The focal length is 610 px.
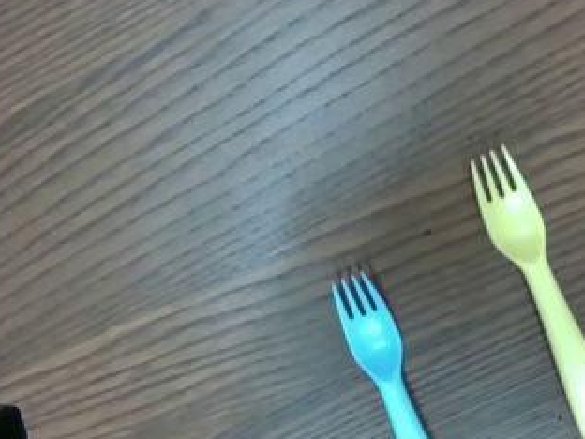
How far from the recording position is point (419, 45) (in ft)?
0.926

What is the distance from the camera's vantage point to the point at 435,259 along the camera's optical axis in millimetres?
295

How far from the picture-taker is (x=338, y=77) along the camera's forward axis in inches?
11.34

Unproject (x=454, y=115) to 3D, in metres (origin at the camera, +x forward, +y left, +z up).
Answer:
(0.285, -0.077, 0.049)

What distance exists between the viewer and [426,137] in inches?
11.33

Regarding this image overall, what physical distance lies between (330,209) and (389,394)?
0.095 meters

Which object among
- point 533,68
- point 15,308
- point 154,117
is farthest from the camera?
point 15,308

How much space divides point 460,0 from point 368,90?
58mm

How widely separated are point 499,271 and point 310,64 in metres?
0.135

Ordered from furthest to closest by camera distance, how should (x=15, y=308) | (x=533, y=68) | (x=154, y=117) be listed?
(x=15, y=308), (x=154, y=117), (x=533, y=68)

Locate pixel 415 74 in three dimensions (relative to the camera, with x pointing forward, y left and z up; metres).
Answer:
(0.284, -0.058, 0.068)

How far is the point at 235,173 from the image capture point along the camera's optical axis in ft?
0.982

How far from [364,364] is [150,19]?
0.196 m

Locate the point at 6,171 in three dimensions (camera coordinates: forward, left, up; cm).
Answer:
(31.1, 14.5, 2.4)

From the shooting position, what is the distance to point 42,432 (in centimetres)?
32.9

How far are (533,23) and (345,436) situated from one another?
8.69 inches

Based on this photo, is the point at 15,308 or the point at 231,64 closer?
the point at 231,64

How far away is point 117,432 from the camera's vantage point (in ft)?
1.064

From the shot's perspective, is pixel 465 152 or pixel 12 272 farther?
pixel 12 272

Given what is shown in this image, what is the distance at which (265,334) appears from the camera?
309 mm

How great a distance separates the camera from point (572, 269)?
0.289m

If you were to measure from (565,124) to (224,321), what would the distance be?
0.626ft

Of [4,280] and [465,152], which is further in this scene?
[4,280]
